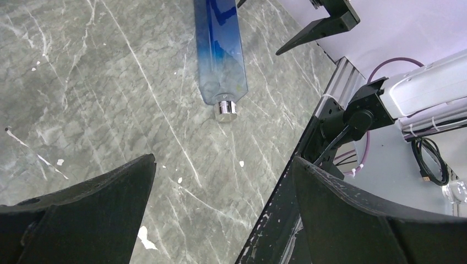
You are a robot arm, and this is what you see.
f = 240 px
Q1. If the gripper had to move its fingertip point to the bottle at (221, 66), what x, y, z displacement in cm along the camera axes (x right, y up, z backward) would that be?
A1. [-1.3, 12.4, -22.9]

